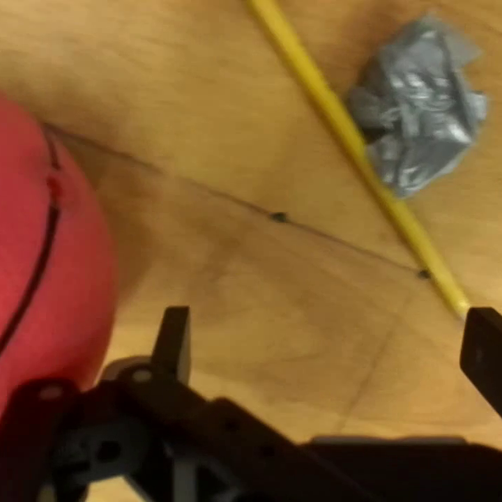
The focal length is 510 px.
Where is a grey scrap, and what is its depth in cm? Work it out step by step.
Pixel: (417, 109)
Opposite edges: (374, 55), (465, 151)
Size in the image = sqrt((465 - 374)^2 + (151 - 55)^2) = 132 px
Real size ≈ 4.5 cm
Depth = focal length * real size / size in the image = 510 * 4.5 / 132 = 17.4 cm
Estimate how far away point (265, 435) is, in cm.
8.9
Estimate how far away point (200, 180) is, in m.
0.189
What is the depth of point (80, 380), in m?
0.121
